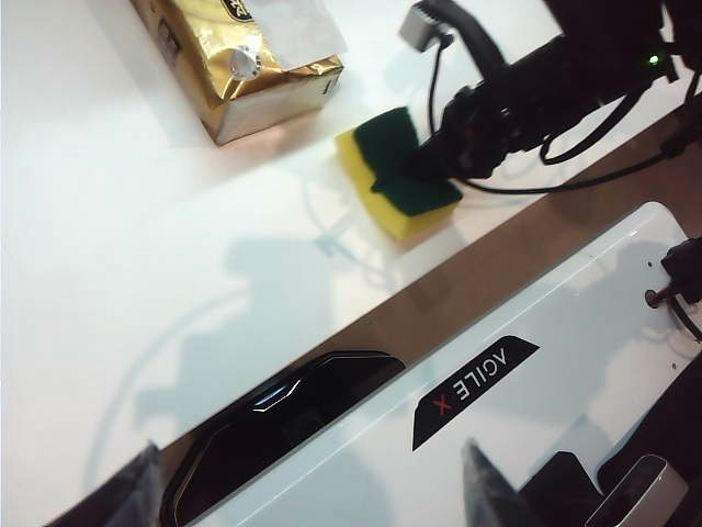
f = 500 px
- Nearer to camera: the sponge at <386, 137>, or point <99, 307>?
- The nearer one is point <99, 307>.
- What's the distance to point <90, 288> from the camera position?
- Close to 31.9 centimetres.
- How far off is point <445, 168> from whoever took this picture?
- Around 39.0 centimetres.
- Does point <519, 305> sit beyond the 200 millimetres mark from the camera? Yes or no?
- yes
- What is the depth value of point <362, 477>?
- Somewhere near 35.5 centimetres.
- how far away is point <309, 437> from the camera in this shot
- Close to 36.5 centimetres.
